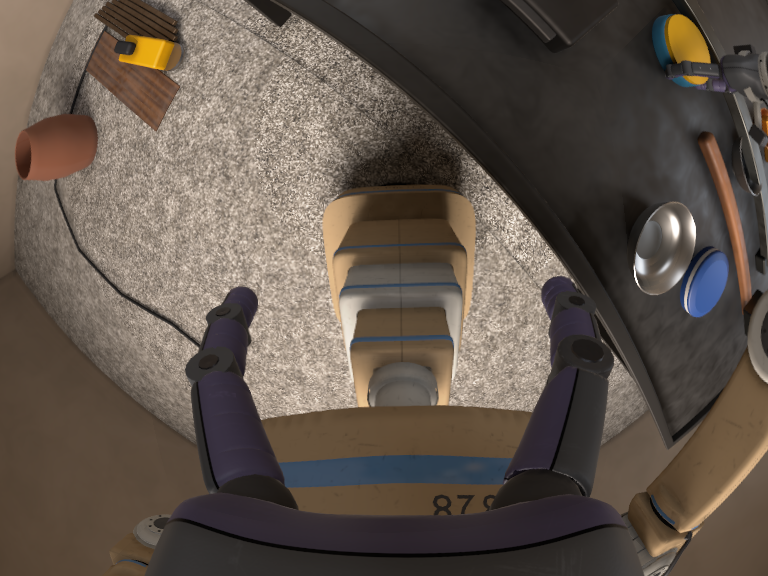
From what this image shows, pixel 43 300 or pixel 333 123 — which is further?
pixel 43 300

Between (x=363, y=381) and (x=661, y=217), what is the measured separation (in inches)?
22.32

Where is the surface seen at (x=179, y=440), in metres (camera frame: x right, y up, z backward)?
(-1.681, -1.254, -1.962)

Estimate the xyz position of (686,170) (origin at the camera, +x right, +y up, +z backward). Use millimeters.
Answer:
(465, 180, -291)

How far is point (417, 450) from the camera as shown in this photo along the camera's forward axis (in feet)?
0.984

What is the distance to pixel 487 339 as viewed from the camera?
141.2cm

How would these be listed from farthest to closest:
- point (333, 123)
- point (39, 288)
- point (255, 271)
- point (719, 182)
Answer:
1. point (39, 288)
2. point (255, 271)
3. point (333, 123)
4. point (719, 182)

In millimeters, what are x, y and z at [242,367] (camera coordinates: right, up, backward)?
(-48, -27, -97)

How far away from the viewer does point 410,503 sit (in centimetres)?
24.9

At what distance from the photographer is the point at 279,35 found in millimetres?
858

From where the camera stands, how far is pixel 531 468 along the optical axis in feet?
0.167

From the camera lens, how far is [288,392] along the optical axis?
1.643 m

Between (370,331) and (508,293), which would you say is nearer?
(370,331)

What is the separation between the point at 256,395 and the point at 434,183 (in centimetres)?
151.2

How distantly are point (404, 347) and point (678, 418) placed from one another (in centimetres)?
86.7

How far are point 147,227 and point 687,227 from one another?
6.123 ft

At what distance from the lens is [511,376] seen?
1.518m

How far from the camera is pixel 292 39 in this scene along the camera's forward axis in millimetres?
869

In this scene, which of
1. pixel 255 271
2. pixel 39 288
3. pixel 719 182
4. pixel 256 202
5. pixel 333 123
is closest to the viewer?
pixel 719 182

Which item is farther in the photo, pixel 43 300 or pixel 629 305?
pixel 43 300

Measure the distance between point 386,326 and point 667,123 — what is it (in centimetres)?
58.8

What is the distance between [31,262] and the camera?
1.341 metres

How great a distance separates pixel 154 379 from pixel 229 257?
1.293 meters
